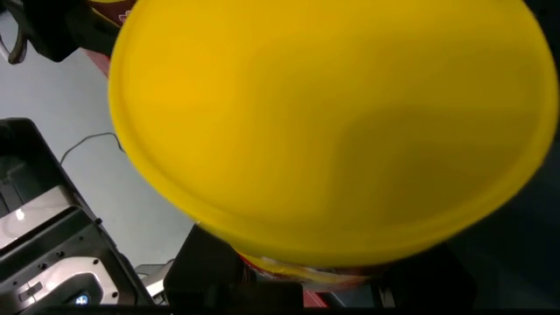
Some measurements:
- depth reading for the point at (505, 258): 0.26 m.
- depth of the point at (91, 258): 0.42 m.
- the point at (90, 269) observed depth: 0.41 m.
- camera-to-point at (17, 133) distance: 0.49 m.
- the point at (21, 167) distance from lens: 0.47 m.
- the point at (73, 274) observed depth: 0.41 m.
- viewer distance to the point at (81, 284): 0.41 m.
